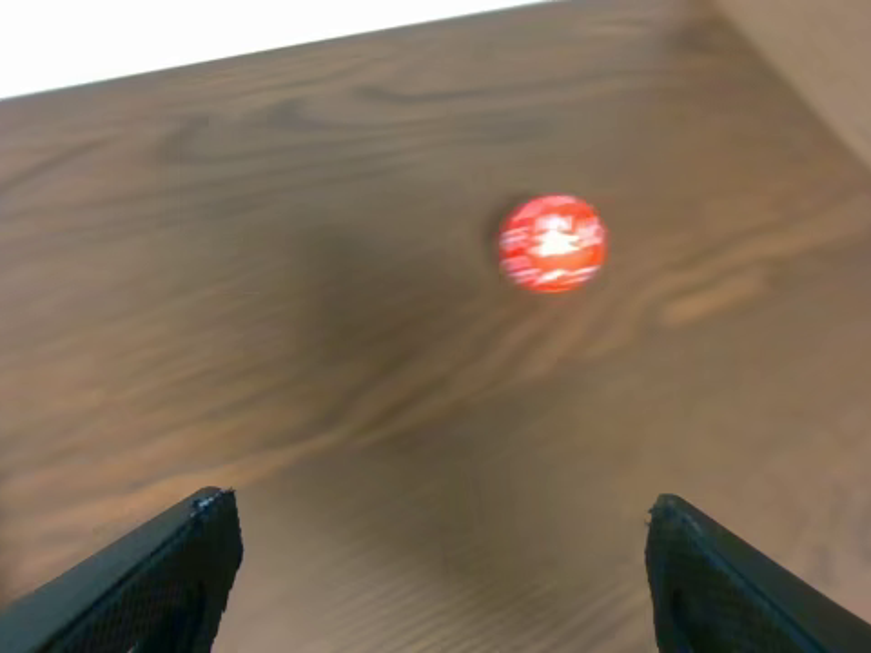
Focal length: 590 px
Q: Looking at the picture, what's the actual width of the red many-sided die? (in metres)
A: 0.072 meters
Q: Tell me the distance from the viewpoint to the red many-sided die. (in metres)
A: 0.389 meters
